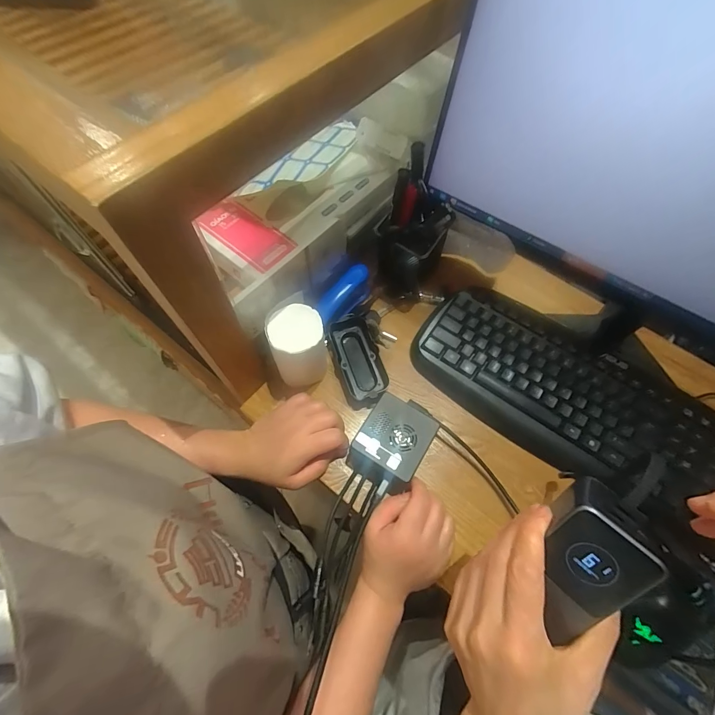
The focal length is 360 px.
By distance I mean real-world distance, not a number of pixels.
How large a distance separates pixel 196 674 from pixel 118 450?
0.525 ft

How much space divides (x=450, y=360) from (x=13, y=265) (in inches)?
74.69

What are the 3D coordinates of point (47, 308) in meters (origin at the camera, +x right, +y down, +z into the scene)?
(-1.279, -0.202, 1.485)

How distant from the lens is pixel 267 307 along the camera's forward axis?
0.387 metres

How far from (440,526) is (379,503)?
0.214 ft

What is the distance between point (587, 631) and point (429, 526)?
144 mm

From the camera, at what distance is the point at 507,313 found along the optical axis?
471 millimetres

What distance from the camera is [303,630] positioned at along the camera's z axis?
41.8cm

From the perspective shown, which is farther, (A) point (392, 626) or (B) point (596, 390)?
(B) point (596, 390)

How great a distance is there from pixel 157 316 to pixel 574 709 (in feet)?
2.542

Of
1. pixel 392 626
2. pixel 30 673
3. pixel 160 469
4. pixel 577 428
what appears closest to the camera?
pixel 30 673

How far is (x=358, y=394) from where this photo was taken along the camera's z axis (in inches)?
17.73

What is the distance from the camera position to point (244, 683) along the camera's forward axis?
226 millimetres

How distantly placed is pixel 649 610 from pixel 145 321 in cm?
82.7

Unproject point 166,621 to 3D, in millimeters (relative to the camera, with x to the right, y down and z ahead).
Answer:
(-105, 144, 197)

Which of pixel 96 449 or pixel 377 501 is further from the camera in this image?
pixel 377 501

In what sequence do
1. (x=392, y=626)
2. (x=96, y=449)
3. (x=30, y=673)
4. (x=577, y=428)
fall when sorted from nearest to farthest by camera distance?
(x=30, y=673)
(x=96, y=449)
(x=392, y=626)
(x=577, y=428)

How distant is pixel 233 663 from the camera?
0.219 m

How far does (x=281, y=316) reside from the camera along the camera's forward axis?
0.381 metres

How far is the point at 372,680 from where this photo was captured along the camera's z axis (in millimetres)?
323

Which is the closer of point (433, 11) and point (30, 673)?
point (30, 673)

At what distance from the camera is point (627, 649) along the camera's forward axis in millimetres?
338

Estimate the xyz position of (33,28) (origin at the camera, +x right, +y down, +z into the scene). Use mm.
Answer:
(-272, -276, 302)
